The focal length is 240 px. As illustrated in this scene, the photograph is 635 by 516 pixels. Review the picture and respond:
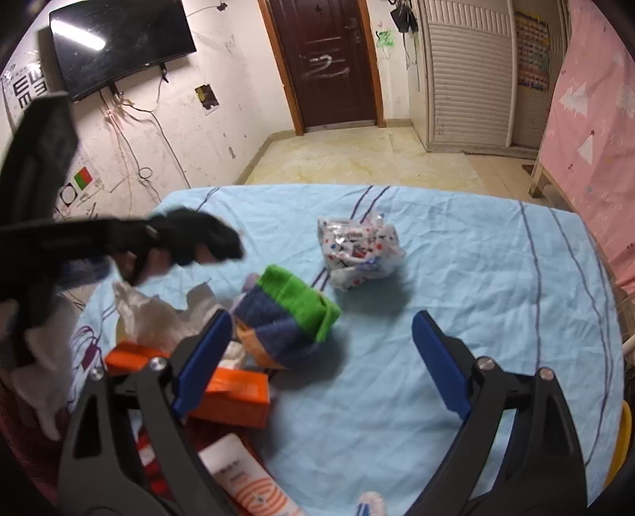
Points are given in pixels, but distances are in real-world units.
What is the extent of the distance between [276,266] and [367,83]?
237.1 centimetres

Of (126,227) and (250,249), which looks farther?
(250,249)

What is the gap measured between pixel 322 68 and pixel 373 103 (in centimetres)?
59.9

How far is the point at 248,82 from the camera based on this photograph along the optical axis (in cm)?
185.1

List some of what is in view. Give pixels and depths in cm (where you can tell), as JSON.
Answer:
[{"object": "brown door", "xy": [326, 66], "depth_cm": 178.5}, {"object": "eye chart", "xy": [28, 89]}]

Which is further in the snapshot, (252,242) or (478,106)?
(478,106)

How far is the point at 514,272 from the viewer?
0.141 metres

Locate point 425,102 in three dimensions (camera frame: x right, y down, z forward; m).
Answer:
(0.750, -1.067, 1.411)

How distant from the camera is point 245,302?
130 millimetres

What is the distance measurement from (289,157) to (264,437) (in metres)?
2.121

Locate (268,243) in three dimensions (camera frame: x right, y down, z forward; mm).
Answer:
(-47, -6, 215)

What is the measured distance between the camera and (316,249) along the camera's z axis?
0.199 meters

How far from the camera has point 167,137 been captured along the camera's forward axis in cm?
103.4

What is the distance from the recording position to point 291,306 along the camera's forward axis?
0.129 metres

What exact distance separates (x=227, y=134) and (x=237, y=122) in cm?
21.5

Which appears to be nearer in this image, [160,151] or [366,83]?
[160,151]

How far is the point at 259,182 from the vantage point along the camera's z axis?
6.015ft

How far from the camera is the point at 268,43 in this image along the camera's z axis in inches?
62.97
